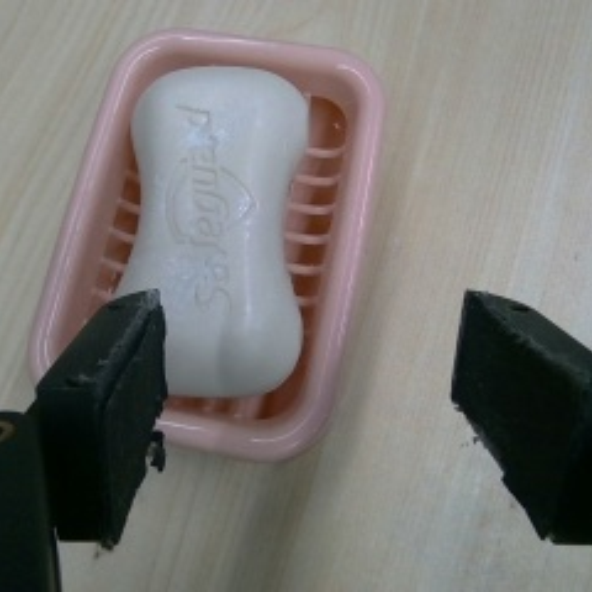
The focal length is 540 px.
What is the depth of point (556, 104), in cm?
18.7
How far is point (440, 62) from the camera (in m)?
0.194
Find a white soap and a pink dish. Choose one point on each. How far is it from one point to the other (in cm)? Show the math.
White soap: at (218, 117), depth ≈ 14.0 cm
Pink dish: at (257, 427), depth ≈ 13.7 cm
Gap in the image plane ≈ 8.1 cm
Depth gap = 14.0 - 13.7 = 0.3 cm
Total distance = √(gap in the image plane² + depth gap²) = √(8.1² + 0.3²) = 8.1 cm
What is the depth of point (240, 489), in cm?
16.4
